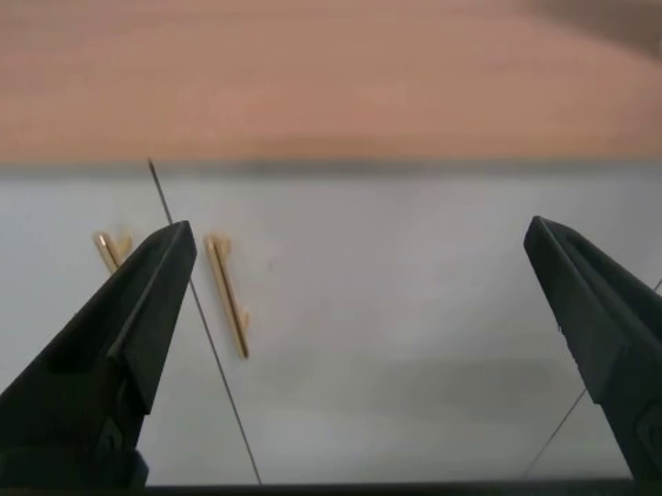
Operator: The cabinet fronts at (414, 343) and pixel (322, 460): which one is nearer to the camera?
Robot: the cabinet fronts at (414, 343)
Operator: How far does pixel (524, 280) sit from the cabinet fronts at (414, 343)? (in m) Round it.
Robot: about 0.12 m
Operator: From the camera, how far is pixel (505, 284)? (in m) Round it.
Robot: about 0.36 m
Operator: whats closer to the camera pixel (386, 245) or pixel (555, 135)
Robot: pixel (555, 135)
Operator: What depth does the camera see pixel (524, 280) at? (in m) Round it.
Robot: about 0.36 m
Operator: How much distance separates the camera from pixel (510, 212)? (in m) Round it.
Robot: about 0.31 m
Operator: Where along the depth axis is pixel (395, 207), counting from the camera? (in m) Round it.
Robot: about 0.31 m
